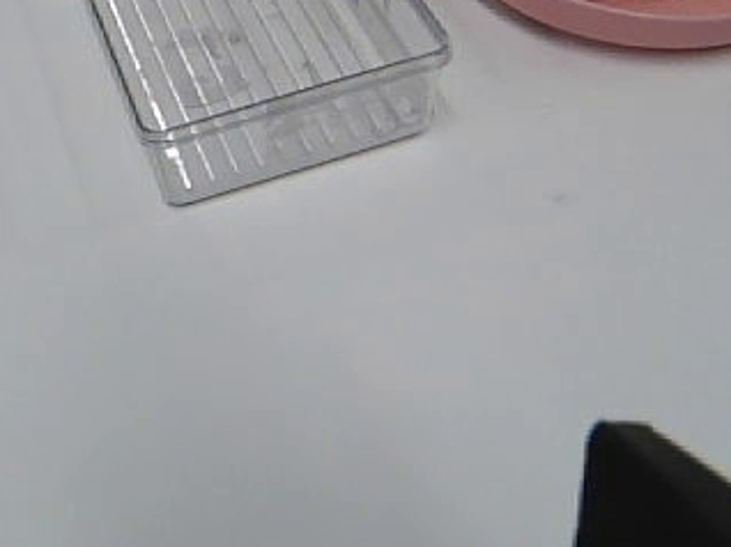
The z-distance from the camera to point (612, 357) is 43.0 cm.
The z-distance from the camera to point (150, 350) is 42.7 cm.
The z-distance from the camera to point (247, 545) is 38.1 cm.
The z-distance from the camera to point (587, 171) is 48.6 cm.
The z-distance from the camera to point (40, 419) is 40.8 cm.
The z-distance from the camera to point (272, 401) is 41.5 cm.
